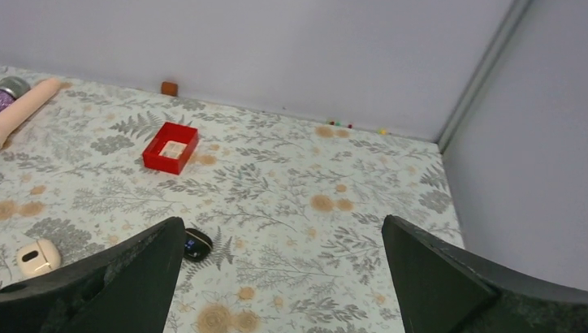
[request] I'd like the distance from the camera to pixel (577, 123).
[reply] 452 mm
[request] I'd like the distance from the camera to pixel (553, 237).
[reply] 449 mm
[request] I'd like the distance from the camera to pixel (503, 132).
[reply] 600 mm
[request] I'd like the distance from the camera to pixel (555, 92).
[reply] 499 mm
[request] I'd like the distance from the camera to pixel (467, 18).
[reply] 636 mm
[request] I'd like the distance from the camera to pixel (251, 264).
[reply] 504 mm
[request] Give me the depth of pixel (261, 212).
[reply] 577 mm
